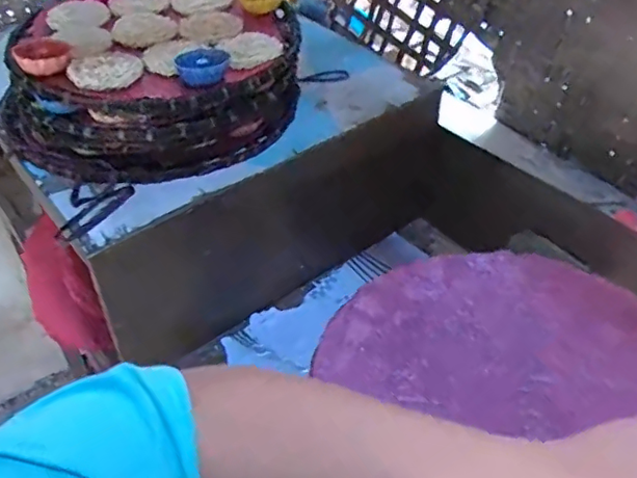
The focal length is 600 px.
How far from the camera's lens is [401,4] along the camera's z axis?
105.2cm

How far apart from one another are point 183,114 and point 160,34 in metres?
0.158

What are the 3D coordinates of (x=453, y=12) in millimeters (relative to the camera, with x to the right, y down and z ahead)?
(217, -365, 972)

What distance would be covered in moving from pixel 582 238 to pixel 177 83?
566mm

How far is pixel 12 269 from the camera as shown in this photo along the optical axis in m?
1.278

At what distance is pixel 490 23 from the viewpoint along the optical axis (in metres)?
1.000

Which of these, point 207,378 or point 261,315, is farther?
point 261,315

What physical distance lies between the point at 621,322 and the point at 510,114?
0.533 meters

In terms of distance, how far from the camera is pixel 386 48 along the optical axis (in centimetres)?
110.5

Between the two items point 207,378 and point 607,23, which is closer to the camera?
point 207,378

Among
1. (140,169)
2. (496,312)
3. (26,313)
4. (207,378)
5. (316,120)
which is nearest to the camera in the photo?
(207,378)

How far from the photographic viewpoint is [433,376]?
1.775 feet

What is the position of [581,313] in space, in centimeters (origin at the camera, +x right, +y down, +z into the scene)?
(24.8, 7.0, 58.4)

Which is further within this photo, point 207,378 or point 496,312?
point 496,312

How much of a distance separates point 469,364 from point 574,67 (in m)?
0.559

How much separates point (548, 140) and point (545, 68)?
120mm

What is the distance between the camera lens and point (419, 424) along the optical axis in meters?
0.290

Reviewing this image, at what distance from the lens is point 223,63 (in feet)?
2.108

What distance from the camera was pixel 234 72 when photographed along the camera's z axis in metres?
0.665

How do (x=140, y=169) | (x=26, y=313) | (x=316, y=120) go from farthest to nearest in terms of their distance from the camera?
(x=26, y=313) > (x=316, y=120) > (x=140, y=169)

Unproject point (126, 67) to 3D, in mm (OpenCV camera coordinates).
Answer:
(-222, -198, 672)

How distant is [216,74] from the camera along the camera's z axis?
25.38 inches

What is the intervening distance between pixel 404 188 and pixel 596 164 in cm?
29.6
